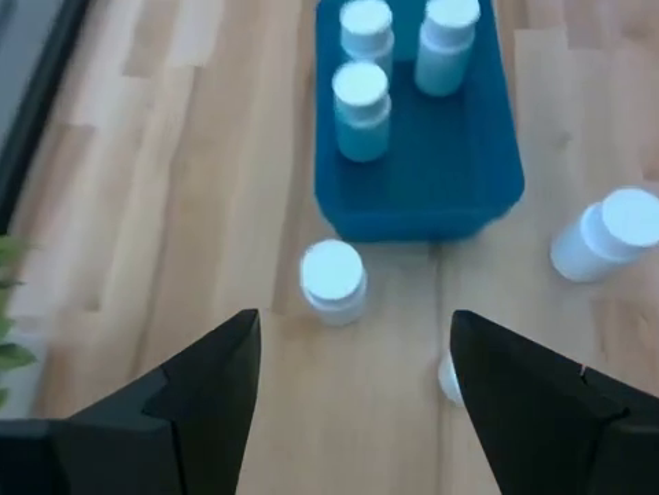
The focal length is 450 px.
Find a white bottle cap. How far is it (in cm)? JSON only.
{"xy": [360, 35], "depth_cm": 30.4}
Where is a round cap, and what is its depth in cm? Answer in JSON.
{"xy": [332, 272], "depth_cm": 25.2}
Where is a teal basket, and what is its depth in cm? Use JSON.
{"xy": [442, 186], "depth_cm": 33.9}
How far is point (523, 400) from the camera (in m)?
0.07
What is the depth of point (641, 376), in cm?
28.2
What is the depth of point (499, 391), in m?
0.08
